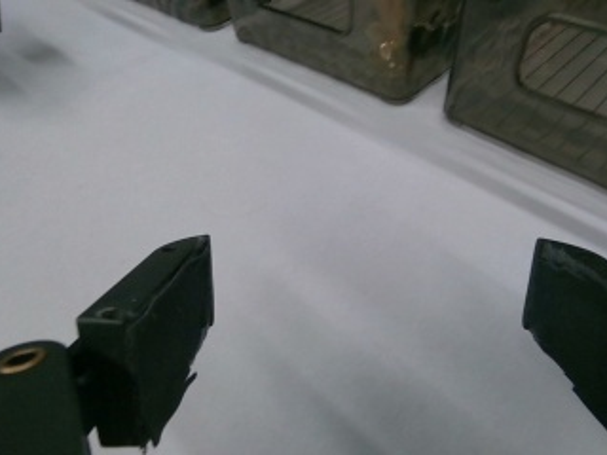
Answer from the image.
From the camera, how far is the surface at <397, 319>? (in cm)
14.4 centimeters

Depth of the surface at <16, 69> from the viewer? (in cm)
31.2 centimeters

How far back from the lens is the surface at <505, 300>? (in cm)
14.5 centimeters

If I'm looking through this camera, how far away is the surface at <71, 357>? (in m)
0.063 meters

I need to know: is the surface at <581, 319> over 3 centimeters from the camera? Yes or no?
yes

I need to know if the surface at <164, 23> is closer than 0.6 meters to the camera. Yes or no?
yes

